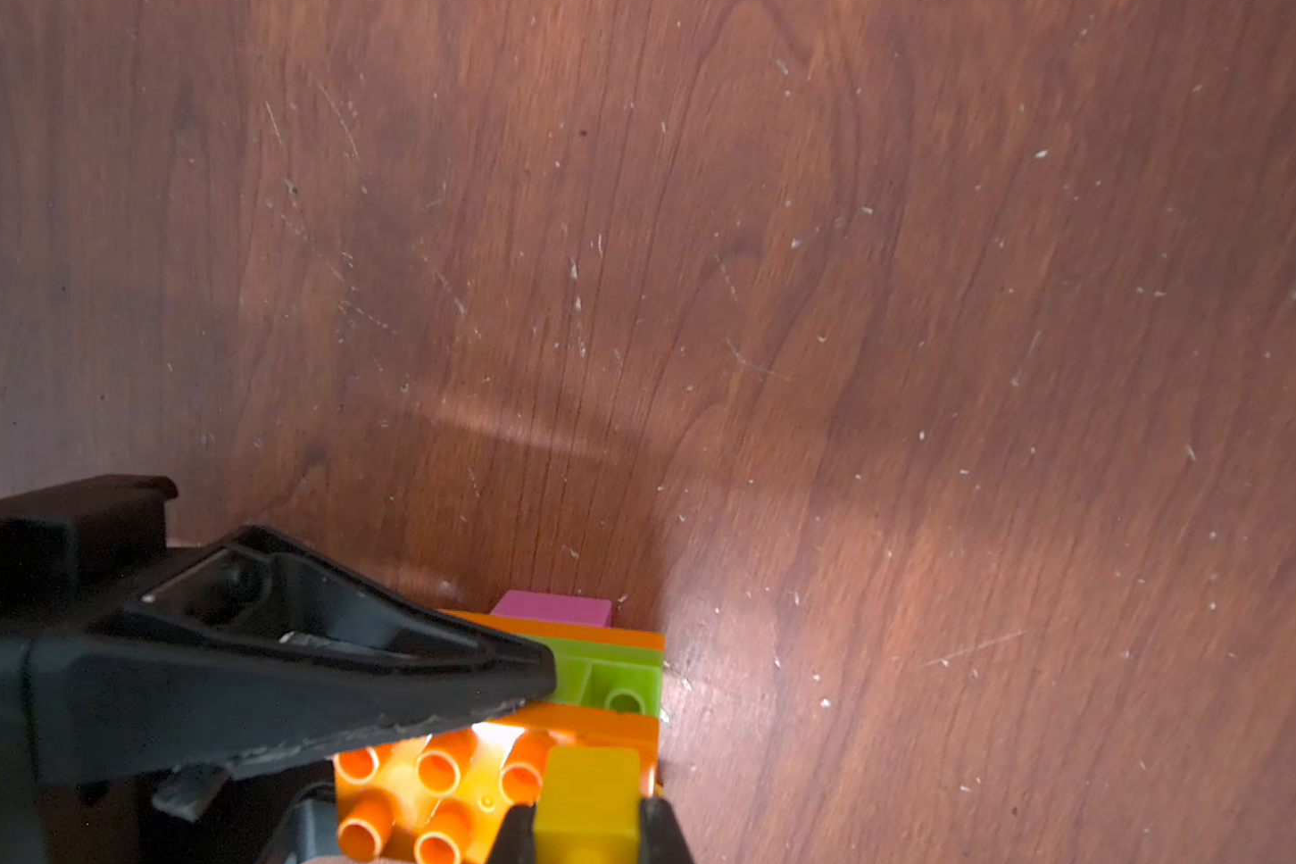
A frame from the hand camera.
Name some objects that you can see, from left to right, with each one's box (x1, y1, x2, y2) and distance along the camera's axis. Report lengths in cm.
1. pink toy brick: [492, 590, 613, 627]; 16.6 cm
2. green toy brick: [535, 637, 663, 719]; 13.7 cm

